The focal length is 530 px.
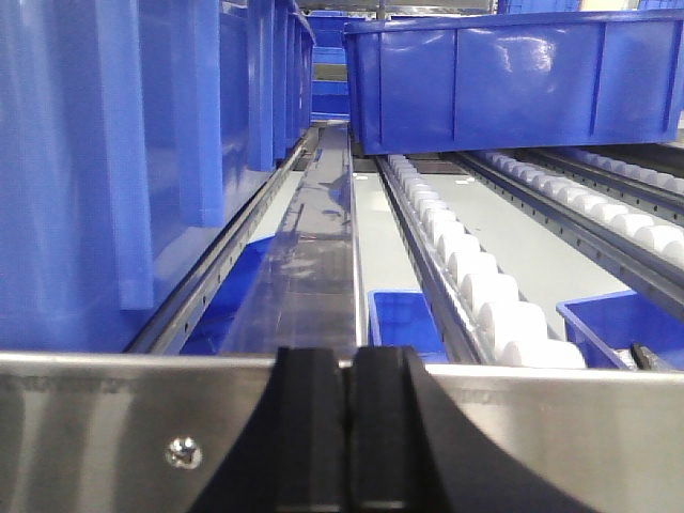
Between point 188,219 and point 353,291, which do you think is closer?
point 353,291

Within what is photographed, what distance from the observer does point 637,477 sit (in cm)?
13.0

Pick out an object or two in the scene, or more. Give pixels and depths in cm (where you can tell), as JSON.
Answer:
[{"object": "large blue bin", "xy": [513, 79], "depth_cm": 68.9}, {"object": "steel rail", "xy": [321, 234]}]

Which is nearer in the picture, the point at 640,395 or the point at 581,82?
the point at 640,395

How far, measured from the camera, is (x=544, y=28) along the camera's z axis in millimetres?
679

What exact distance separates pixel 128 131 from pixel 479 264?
0.628 ft

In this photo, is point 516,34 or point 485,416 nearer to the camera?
point 485,416

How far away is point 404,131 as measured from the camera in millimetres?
712

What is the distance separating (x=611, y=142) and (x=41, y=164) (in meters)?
0.731

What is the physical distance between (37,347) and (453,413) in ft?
0.388

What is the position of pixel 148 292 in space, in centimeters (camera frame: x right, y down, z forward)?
(-6.3, 1.8, 17.3)

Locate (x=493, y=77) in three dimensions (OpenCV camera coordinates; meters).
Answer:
(0.195, -0.207, 0.687)

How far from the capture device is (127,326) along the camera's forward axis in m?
0.186

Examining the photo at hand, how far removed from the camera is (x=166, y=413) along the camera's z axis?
125 mm

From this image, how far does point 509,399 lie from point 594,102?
0.677m

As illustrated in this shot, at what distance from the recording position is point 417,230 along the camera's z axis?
397 millimetres

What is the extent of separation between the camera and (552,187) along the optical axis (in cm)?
51.0

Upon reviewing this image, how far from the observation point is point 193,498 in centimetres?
12.8
